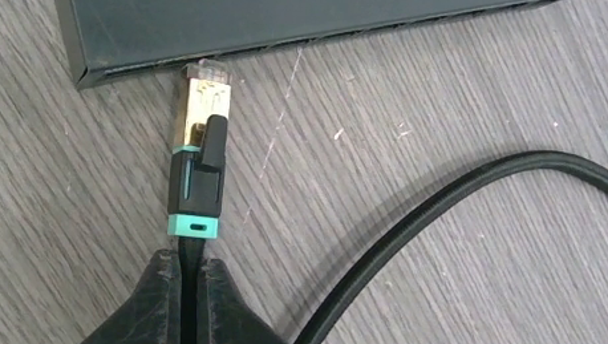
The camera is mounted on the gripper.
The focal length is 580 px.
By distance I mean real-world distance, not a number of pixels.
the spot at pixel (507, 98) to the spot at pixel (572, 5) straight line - 4.5 centimeters
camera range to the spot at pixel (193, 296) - 11.6 centimeters
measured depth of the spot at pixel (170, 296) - 10.8 centimeters
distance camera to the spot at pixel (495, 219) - 20.0 centimeters
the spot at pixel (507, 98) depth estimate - 20.4 centimeters
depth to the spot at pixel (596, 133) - 22.2 centimeters
